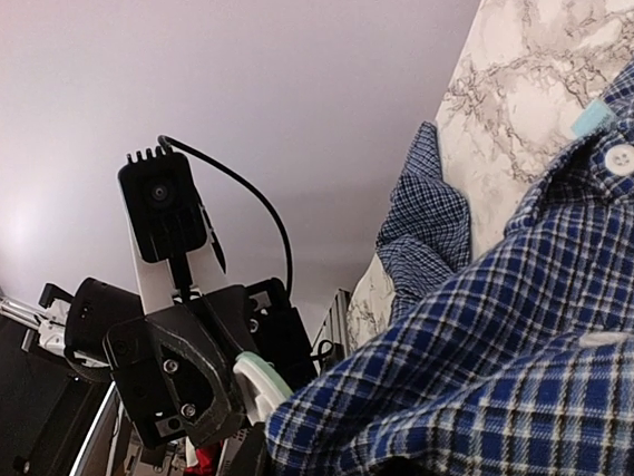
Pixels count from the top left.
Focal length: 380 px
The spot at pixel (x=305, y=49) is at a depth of 473mm.
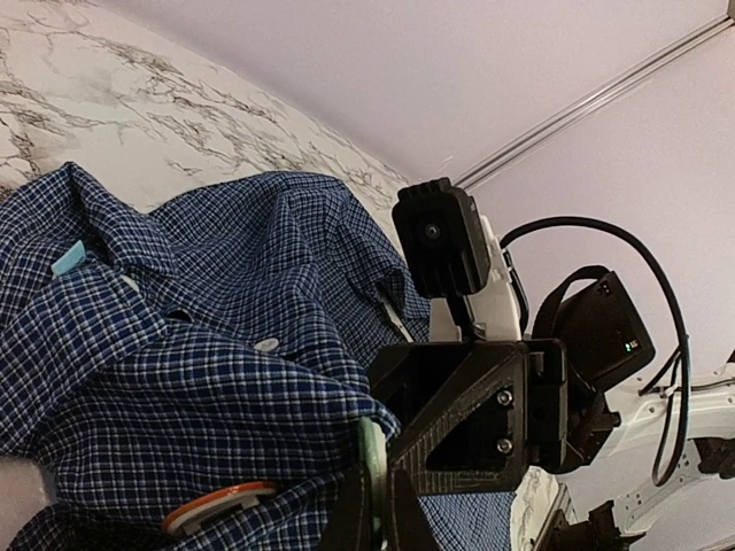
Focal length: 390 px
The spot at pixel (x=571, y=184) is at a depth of 771mm.
